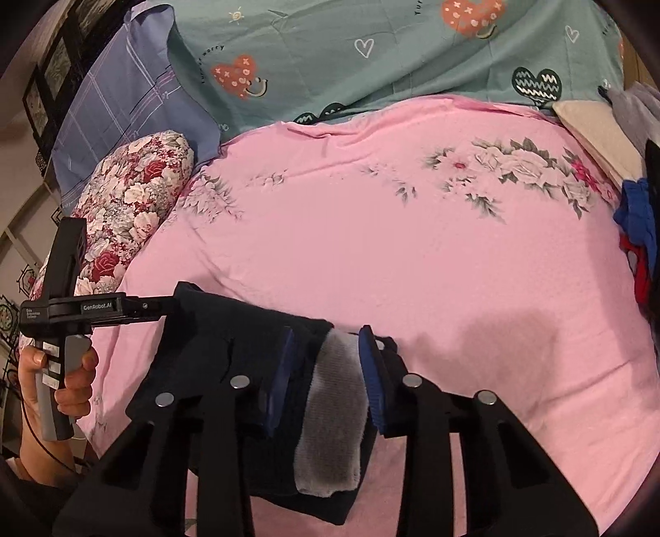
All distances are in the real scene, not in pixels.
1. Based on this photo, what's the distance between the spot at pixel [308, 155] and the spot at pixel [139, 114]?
roughly 704 millimetres
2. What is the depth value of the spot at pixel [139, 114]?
roughly 579 millimetres
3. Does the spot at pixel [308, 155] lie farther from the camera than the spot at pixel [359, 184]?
yes
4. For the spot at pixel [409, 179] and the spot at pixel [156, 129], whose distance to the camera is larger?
the spot at pixel [156, 129]
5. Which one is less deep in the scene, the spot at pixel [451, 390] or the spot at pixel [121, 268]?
the spot at pixel [451, 390]
